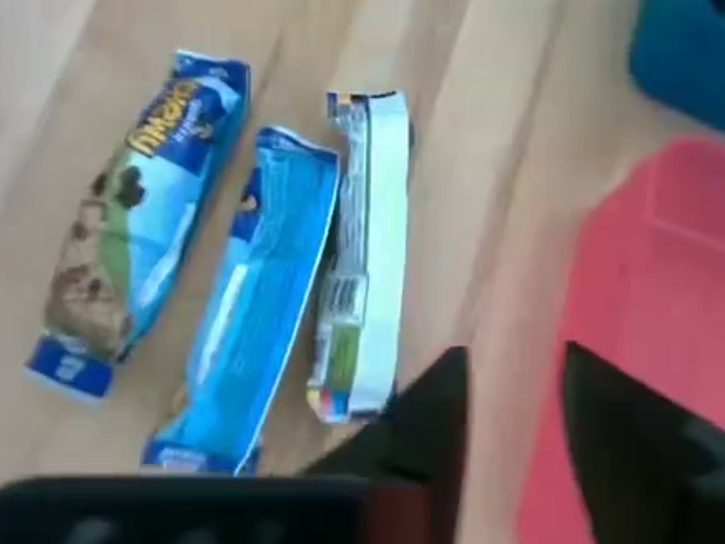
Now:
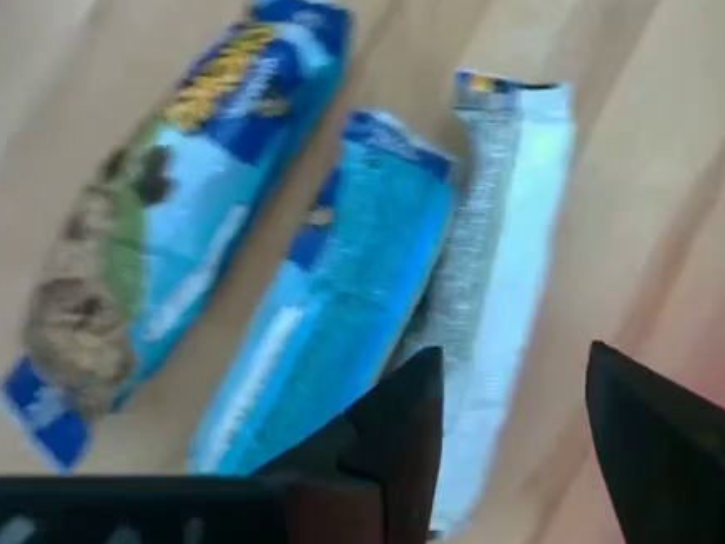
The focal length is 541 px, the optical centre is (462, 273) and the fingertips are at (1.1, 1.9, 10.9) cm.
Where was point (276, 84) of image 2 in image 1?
[202, 117]
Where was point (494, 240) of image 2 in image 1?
[369, 195]
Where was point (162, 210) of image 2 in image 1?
[139, 211]
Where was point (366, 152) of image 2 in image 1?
[273, 153]
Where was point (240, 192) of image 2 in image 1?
[190, 193]
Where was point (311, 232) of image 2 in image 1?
[245, 215]
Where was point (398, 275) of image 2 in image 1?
[309, 232]
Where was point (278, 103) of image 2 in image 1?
[207, 129]
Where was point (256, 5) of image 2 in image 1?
[179, 69]
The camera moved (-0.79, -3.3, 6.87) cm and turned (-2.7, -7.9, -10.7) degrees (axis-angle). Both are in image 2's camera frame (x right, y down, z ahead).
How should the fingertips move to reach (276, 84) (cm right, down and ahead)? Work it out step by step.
Same point in image 1: (202, 117)
Lens distortion: small
With the camera's turn undone = (202, 117) rotated by (2.7, 7.9, 10.7) degrees = (319, 60)
Disparity in x = 319 - 276 = 43 px
Pixels from centre = 319 - 462 = -143 px
Depth = (focal length * move right - pixels from centre * move ahead) / disparity = (541 * (-0.79) - (-143) * 6.87) / 43 = (-427.39 - (-982.41)) / 43 = 555.02 / 43 = 12.9 cm
Right of the camera = (x - centre x) * depth / focal length = (276 - 462) * 12.9 / 541 = -4.4 cm
Down from the camera = (y - centre y) * depth / focal length = (84 - 273) * 12.9 / 541 = -4.5 cm
Offset = (right, down, depth) - fingertips = (-4.4, -4.5, 12.9) - (1.1, 1.9, 10.9) = (-5.5, -6.4, 2.0) cm
Would the fingertips close on that exact spot? no
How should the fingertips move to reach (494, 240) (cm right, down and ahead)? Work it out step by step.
Same point in image 1: (369, 195)
Lens distortion: small
With the camera's turn undone = (369, 195) rotated by (2.7, 7.9, 10.7) degrees = (462, 161)
Disparity in y = 161 - 240 = -79 px
Pixels from centre = 161 - 273 = -112 px
Depth = (focal length * move down - pixels from centre * move ahead) / disparity = (541 * (-3.3) - (-112) * 6.87) / (-79) = (-1785.3 - (-769.44)) / (-79) = -1015.86 / (-79) = 12.9 cm
Right of the camera = (x - centre x) * depth / focal length = (494 - 462) * 12.9 / 541 = 0.8 cm
Down from the camera = (y - centre y) * depth / focal length = (240 - 273) * 12.9 / 541 = -0.8 cm
Offset = (right, down, depth) - fingertips = (0.8, -0.8, 12.9) - (1.1, 1.9, 10.9) = (-0.3, -2.7, 2.0) cm
Would the fingertips close on that exact spot? no
